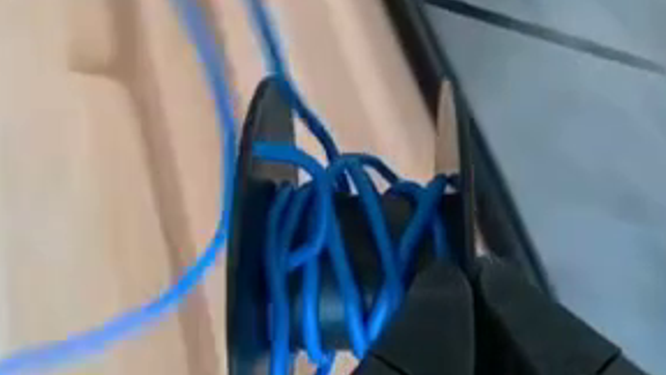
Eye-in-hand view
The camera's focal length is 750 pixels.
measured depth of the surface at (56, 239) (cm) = 30.4
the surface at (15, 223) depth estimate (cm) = 29.9
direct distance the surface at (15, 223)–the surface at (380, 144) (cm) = 21.2
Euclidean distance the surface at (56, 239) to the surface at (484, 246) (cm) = 23.7
